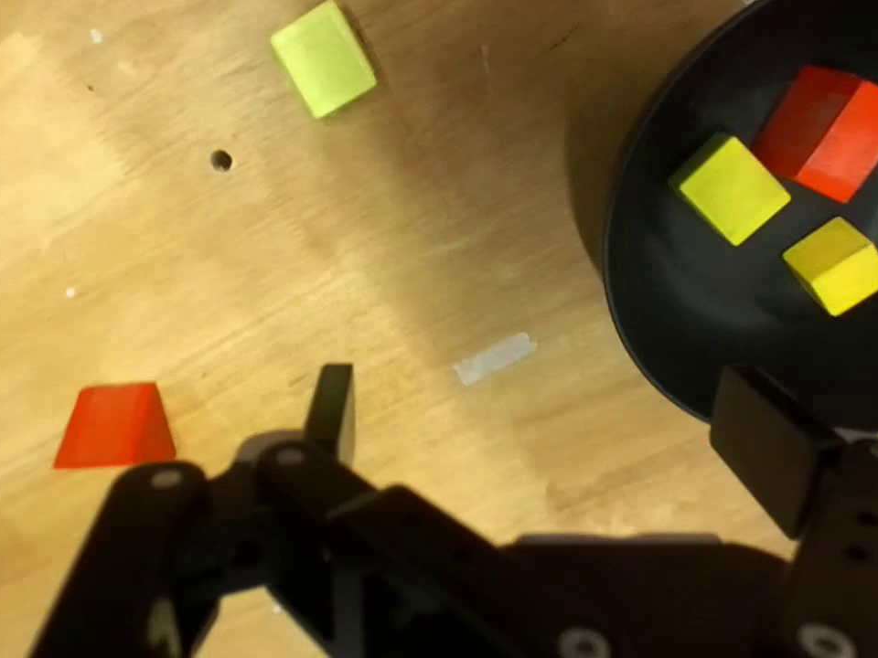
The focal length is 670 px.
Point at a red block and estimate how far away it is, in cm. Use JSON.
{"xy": [853, 143], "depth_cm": 24.9}
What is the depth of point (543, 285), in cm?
31.3
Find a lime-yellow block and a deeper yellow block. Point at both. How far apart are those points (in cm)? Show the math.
Lime-yellow block: at (733, 193), depth ≈ 26.8 cm
Deeper yellow block: at (838, 270), depth ≈ 28.0 cm
Difference across the image ≈ 5.7 cm
Depth difference = 28.0 − 26.8 = 1.2 cm
Straight-line distance = √(difference across the image² + depth difference²) = √(5.7² + 1.2²) = 5.8 cm
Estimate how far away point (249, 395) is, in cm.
34.2
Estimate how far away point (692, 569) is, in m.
0.090
